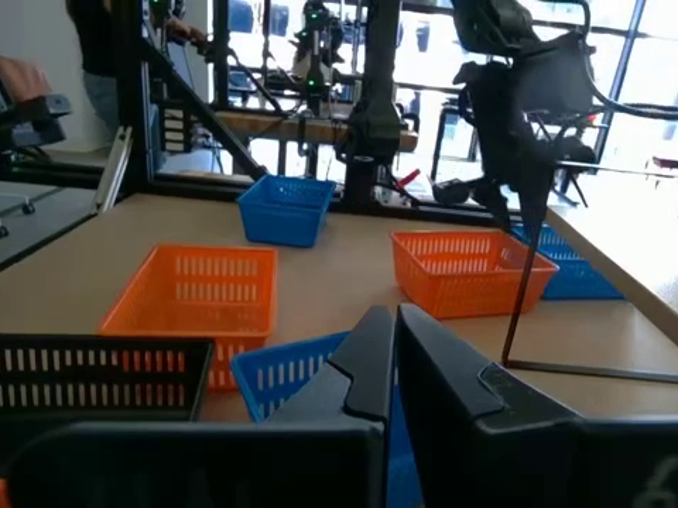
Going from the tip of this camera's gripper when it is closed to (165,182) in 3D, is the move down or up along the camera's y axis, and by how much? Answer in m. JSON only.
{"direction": "up", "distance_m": 0.155}

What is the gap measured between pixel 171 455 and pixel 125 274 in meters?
0.578

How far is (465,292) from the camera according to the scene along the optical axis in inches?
18.74

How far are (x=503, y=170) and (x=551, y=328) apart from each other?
18.8 centimetres

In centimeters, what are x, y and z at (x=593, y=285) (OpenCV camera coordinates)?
(32.8, 4.1, 57.1)

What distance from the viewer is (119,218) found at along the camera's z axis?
0.733m

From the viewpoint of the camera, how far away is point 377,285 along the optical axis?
0.586 m

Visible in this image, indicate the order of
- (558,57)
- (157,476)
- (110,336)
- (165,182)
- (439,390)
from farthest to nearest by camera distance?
(165,182) → (558,57) → (110,336) → (439,390) → (157,476)

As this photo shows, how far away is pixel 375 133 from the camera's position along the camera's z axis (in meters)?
0.715

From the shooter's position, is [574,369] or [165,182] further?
[165,182]

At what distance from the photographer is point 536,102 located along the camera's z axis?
472mm

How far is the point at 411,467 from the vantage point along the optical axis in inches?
11.23

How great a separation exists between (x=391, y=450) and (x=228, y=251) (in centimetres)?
26.0

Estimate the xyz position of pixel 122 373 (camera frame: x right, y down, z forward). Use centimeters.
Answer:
(-15.2, 8.4, 32.9)

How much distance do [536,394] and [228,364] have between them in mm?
316

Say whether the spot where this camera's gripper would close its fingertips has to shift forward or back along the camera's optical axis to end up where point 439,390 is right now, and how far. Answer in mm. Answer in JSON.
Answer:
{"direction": "back", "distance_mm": 36}

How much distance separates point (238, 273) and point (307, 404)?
42.5 cm

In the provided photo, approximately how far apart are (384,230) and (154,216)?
1.233 ft

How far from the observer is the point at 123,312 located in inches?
14.11

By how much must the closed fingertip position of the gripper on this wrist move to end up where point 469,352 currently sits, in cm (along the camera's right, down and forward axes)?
(0.7, -0.2, -3.0)

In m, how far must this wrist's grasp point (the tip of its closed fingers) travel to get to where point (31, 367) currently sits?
0.321

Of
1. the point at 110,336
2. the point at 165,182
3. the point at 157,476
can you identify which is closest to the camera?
the point at 157,476

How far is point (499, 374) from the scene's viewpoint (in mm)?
70

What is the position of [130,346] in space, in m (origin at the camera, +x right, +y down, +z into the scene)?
(-0.144, 0.064, 0.324)

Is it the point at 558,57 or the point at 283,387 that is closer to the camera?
the point at 283,387

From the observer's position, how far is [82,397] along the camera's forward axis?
332 millimetres

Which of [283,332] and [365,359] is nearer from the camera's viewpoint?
[365,359]
